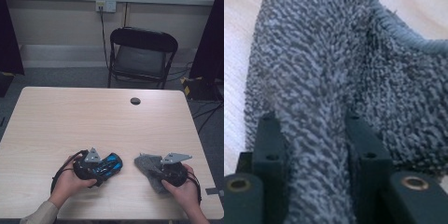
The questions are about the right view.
The cloth at pixel [351, 76] and the spot at [247, 195]: distance? I need it in cm. Tell me briefly.
Answer:
It comes to 5.1 cm.
What's the depth of the spot at [296, 65] in this frame? I need it in cm. Tell me briefly.
Answer:
I'd estimate 9.2 cm.
How much is the distance from the spot at [398, 33] to the spot at [296, 65]? I need it in cm. Tell me briefly.
Answer:
approx 3.5 cm
Along the viewing direction, how far away is the cloth at pixel [351, 76]? I need it in cm. Tell me briefly.
Answer:
Its depth is about 9.8 cm.
Is the spot at [247, 206] less than 4 cm from the camera?
Answer:
nope
Work out how far the spot at [348, 85] is from the spot at [388, 40]. I need it in cm. Tell me briefly.
Answer:
It's about 2.1 cm.
How far back from the lens is the spot at [426, 3]? I need it in cm. Tell me briefly.
Answer:
Roughly 16.9 cm.
